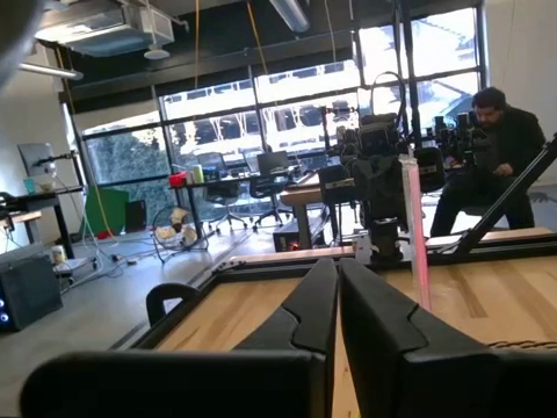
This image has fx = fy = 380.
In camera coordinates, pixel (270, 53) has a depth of 4.4 m.
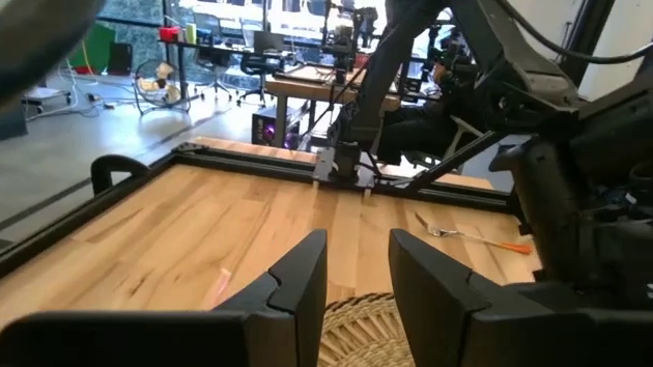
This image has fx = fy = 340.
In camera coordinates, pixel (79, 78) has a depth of 4.3 m.
